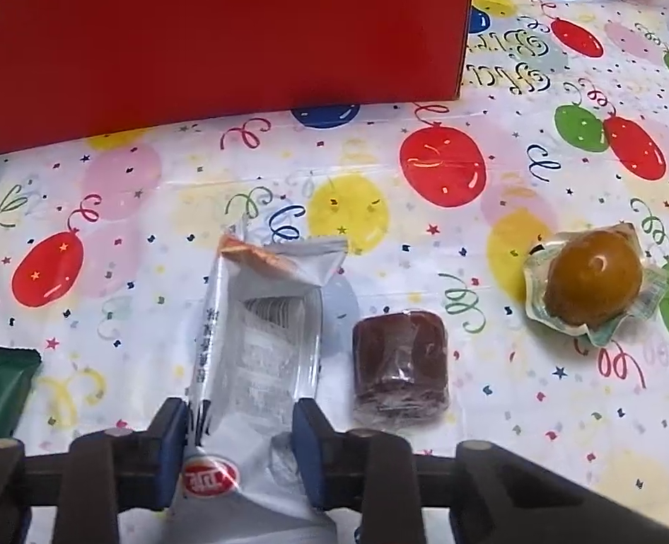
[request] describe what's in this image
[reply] A gripper is over a balloon-patterned table cover with a silvery-white snack packet between its jaws, a dark brown wrapped sweet and an amber-brown item in a clear wrapper to the right, part of a green packet at the left edge, and a red box behind.
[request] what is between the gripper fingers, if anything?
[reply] a silvery-white packet with a red oval logo
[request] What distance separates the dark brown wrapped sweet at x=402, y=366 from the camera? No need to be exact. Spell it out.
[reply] Seventeen centimetres.
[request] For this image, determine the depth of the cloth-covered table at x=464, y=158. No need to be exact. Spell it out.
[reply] Twenty-five centimetres.
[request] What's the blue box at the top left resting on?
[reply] The box at the top left is red, not blue, and it's on the patterned table covering.
